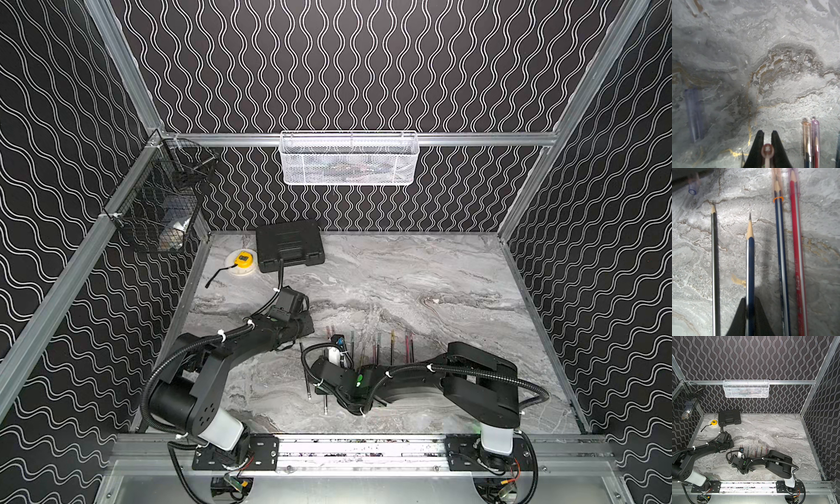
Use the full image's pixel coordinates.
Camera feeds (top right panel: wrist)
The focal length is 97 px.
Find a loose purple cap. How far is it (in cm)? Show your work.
Position in the image: (693, 114)
Edges: (690, 89), (698, 139)
Apparent size = sqrt((698 - 690)**2 + (139 - 89)**2) = 51 px
Physical size ~ 4.7 cm
Distance = focal length * physical size / apparent size = 97 * 4.7 / 51 = 8.9 cm
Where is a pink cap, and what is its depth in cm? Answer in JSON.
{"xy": [768, 150], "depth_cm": 7.0}
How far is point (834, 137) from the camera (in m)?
0.157
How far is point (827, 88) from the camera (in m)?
0.154
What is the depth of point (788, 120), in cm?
12.9
